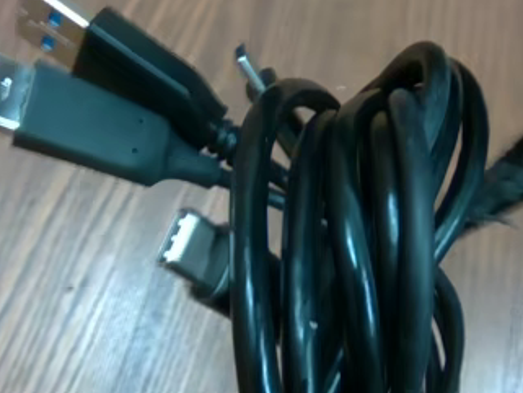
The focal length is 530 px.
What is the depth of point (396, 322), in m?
0.081
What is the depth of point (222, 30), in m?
0.330
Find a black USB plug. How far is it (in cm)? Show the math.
Position in the image: (75, 123)
Edges: (64, 159), (93, 84)
Apparent size = √((93 - 64)² + (159 - 84)²) = 80 px
True size ≈ 1.4 cm
Distance from the camera = focal length · true size / apparent size = 530 · 1.4 / 80 = 9.3 cm
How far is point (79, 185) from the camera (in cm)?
29.0
